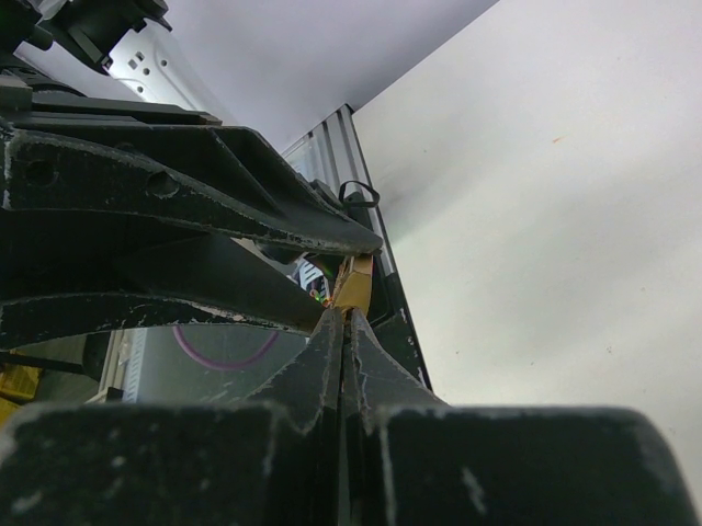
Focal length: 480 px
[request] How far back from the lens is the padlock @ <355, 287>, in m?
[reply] 0.170
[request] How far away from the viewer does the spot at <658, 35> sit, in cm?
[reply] 45.2
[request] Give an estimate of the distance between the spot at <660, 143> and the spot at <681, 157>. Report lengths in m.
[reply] 0.024
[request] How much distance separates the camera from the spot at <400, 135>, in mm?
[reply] 629
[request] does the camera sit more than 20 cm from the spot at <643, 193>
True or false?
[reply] True
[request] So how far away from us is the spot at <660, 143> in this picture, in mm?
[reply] 399
